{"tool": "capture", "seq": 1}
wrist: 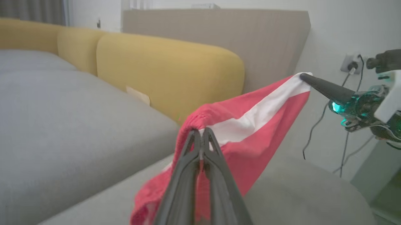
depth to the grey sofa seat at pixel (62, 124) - 46 centimetres.
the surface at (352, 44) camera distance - 73 centimetres.
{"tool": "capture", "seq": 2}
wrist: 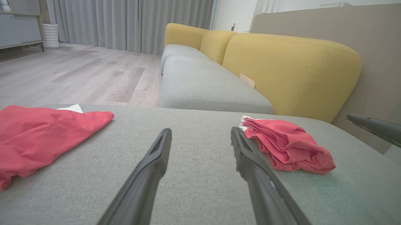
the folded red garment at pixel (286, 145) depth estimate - 28 centimetres.
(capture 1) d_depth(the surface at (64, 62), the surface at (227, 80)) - 76 centimetres.
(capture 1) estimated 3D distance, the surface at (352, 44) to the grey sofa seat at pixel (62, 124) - 128 centimetres.
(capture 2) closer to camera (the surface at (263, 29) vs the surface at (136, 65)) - The surface at (263, 29).
